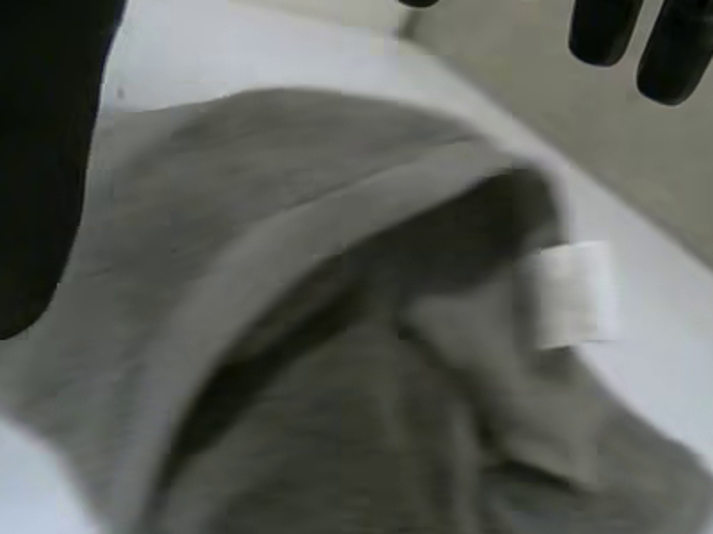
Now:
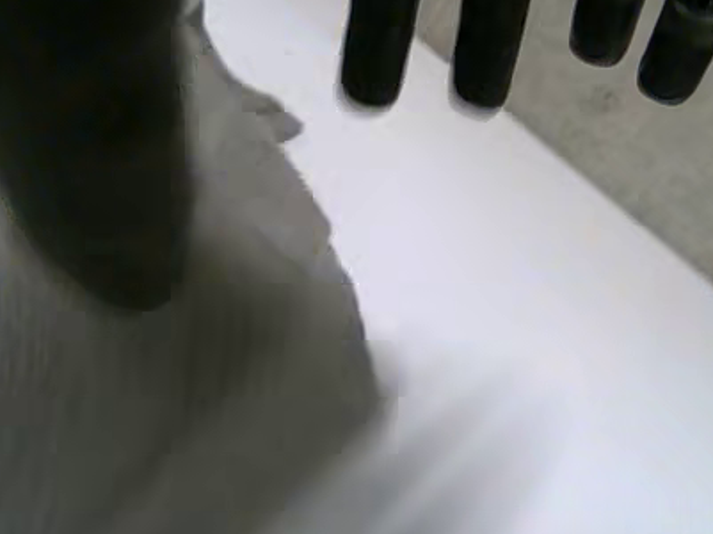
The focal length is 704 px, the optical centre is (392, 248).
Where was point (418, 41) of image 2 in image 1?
out of view
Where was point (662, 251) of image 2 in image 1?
out of view
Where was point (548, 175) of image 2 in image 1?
out of view
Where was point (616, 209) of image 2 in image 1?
out of view
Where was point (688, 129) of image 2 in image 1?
out of view
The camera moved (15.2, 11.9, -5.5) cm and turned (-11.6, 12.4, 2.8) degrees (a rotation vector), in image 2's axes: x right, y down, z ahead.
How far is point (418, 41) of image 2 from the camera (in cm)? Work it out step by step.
In image 1: out of view, so can't triangulate
Estimated depth ~ 77.2 cm
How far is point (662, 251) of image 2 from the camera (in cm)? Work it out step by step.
In image 1: out of view, so can't triangulate
Estimated depth ~ 66.6 cm
